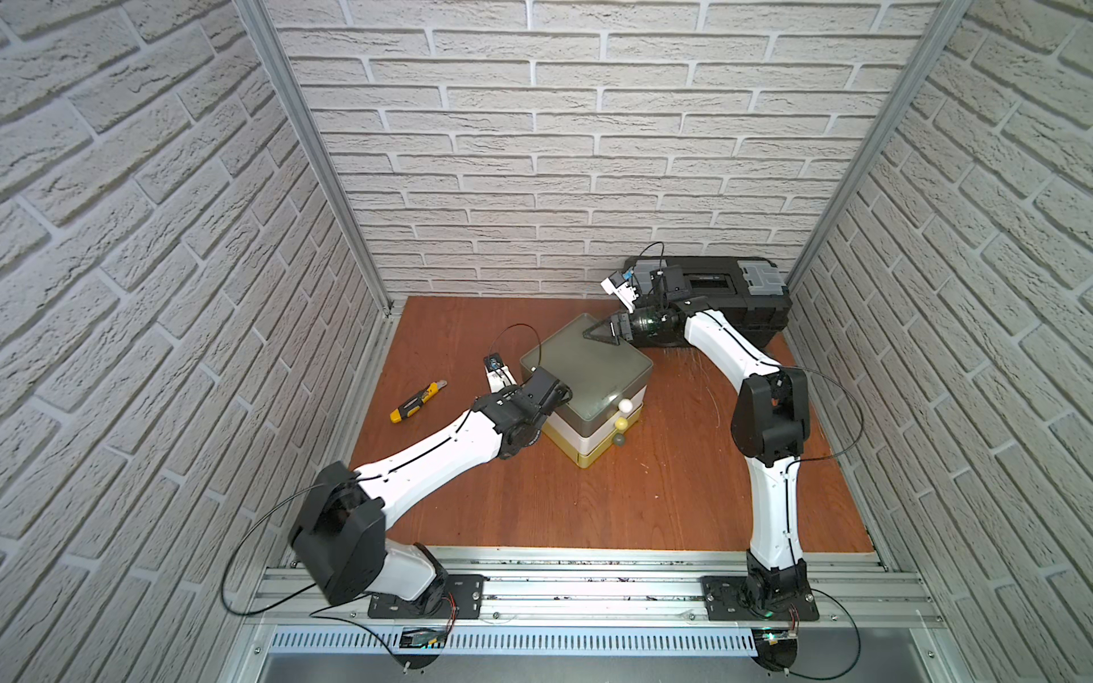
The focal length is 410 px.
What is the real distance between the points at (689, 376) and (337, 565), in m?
0.87
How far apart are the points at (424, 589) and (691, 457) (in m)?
0.60
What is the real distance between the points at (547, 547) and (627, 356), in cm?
41.5
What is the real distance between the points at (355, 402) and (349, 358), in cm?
11.4
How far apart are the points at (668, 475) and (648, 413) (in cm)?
15.5
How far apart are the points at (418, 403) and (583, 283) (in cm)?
56.5
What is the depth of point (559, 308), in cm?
122.2
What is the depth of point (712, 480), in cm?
90.6
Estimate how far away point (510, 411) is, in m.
0.59
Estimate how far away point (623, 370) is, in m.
0.83
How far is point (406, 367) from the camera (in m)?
1.08
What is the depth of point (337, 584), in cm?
41.6
